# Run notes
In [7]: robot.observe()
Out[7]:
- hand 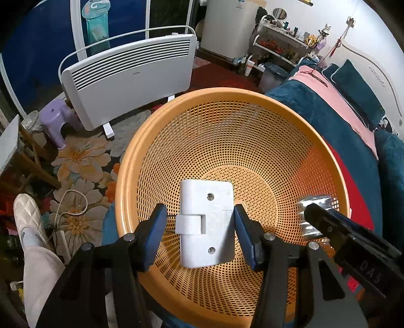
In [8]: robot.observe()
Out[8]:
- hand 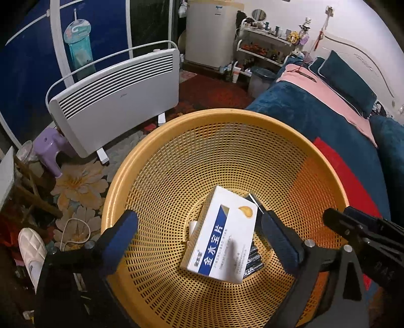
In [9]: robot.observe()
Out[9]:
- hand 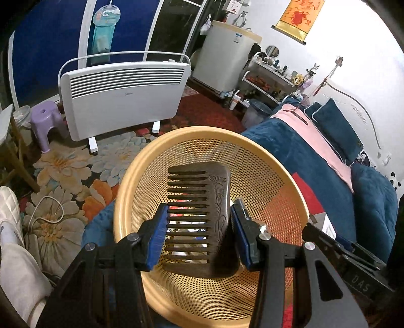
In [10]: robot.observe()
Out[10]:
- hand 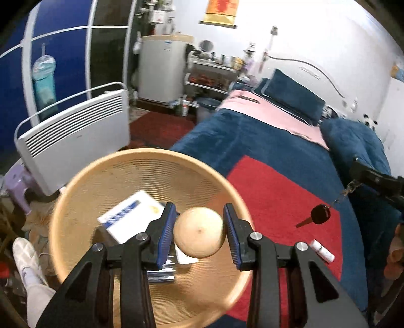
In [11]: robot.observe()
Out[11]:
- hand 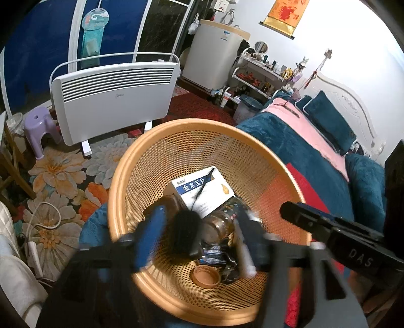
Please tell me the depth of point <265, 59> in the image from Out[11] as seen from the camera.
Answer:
around 1246mm
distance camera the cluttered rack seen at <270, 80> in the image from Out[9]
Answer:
around 1358mm
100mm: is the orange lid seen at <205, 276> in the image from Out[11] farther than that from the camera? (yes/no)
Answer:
yes
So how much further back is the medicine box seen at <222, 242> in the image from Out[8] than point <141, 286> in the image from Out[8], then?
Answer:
around 40mm
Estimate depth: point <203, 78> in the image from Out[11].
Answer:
around 1482mm
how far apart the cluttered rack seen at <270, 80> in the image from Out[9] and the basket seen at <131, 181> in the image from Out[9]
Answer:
around 1757mm
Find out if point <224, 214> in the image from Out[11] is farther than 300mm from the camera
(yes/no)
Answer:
no
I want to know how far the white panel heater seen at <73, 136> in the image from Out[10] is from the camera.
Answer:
around 622mm
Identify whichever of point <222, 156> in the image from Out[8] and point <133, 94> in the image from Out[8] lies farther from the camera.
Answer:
point <133, 94> in the image from Out[8]
